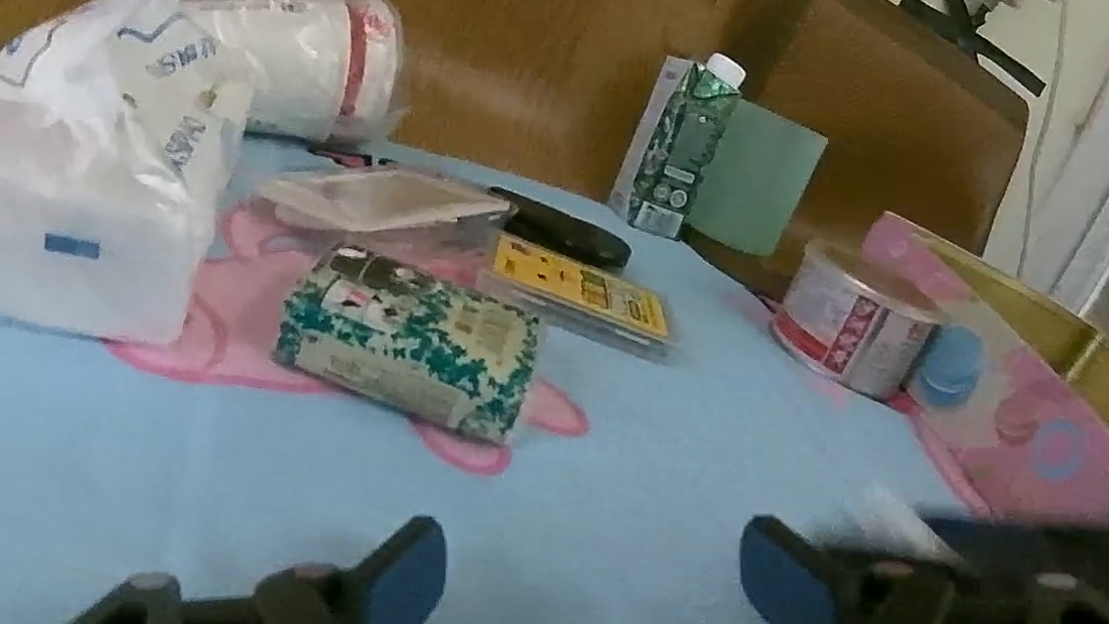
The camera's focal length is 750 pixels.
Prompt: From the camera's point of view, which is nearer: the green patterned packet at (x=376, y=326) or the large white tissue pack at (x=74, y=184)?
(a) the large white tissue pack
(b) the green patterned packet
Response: a

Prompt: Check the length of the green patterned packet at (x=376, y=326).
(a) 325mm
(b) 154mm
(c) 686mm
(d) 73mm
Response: d

